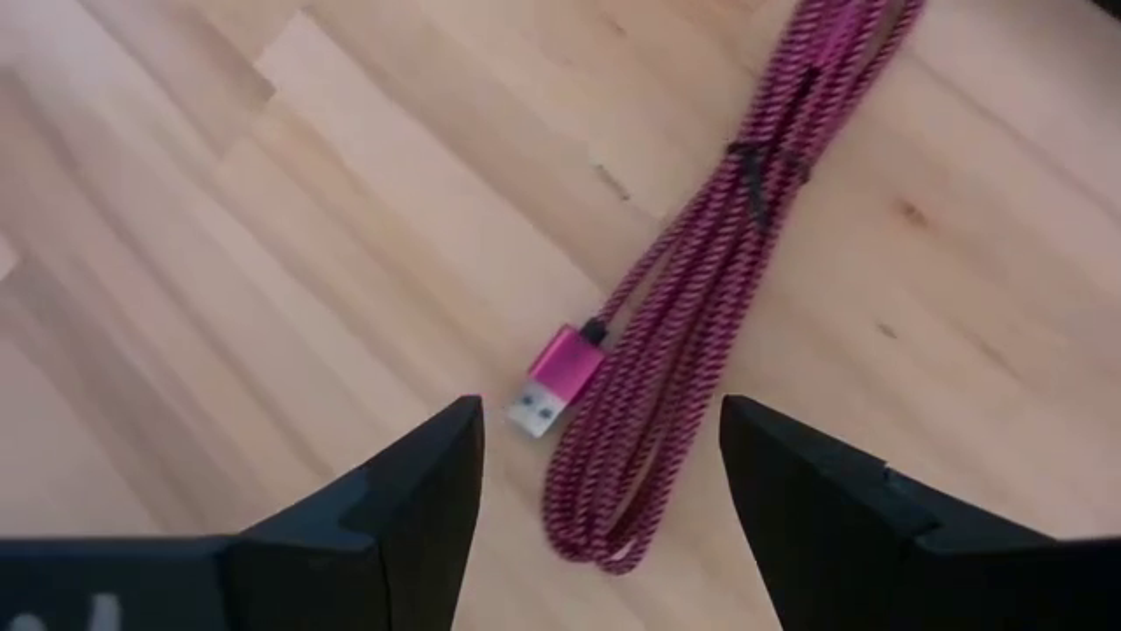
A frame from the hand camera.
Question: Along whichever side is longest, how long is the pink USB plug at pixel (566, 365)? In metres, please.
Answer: 0.034 metres.

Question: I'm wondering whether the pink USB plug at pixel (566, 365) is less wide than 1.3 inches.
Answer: Yes.

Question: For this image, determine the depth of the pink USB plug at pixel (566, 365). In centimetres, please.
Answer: 14.7 centimetres.

